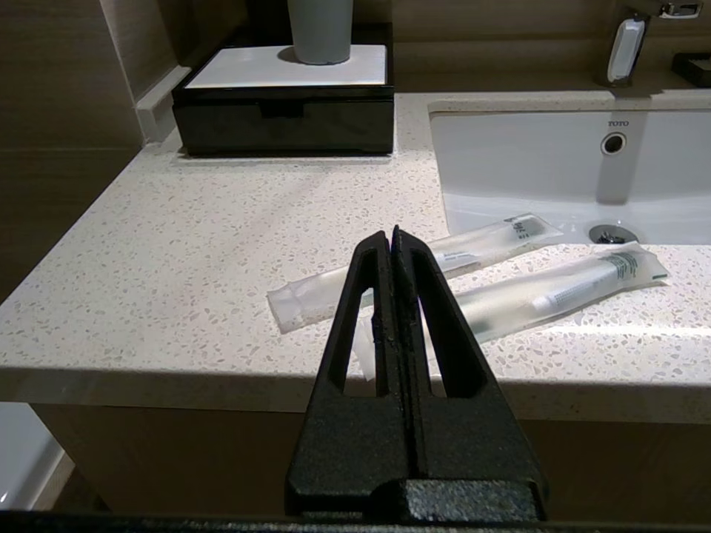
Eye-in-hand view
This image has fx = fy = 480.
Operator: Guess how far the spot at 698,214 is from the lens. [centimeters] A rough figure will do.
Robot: 62
